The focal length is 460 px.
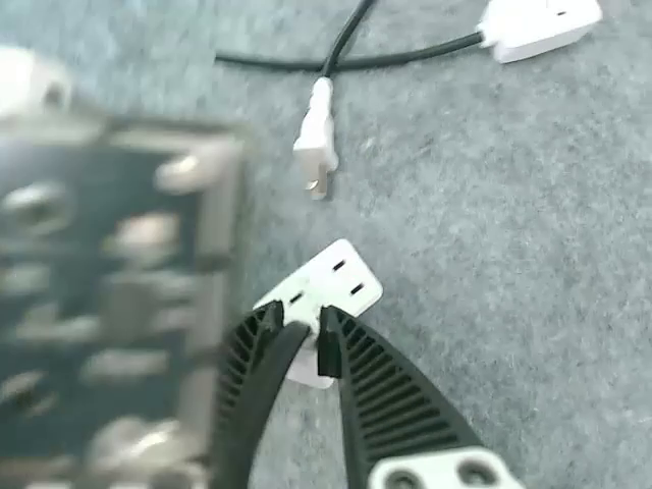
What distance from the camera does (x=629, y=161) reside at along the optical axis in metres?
0.244

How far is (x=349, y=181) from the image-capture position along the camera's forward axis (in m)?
0.223

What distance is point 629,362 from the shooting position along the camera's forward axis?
223mm

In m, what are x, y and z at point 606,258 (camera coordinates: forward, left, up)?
(0.232, -0.143, -0.009)

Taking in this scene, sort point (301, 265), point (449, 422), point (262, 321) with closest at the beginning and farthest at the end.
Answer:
1. point (449, 422)
2. point (262, 321)
3. point (301, 265)

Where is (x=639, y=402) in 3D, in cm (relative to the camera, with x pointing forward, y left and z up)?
(22.0, -15.2, -7.8)

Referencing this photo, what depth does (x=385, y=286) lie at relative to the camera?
8.50 inches

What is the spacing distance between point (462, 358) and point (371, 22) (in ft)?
0.570

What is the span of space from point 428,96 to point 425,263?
0.086 meters

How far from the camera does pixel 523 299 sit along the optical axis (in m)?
0.223

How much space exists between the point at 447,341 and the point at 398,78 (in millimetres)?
133

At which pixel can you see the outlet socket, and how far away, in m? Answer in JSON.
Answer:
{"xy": [337, 276], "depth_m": 0.207}

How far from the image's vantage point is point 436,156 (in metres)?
0.231

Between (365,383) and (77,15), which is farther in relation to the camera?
(77,15)

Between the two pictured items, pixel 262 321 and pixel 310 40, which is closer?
pixel 262 321

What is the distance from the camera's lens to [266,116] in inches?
8.82

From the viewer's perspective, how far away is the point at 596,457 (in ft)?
0.700

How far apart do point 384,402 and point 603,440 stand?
181 millimetres
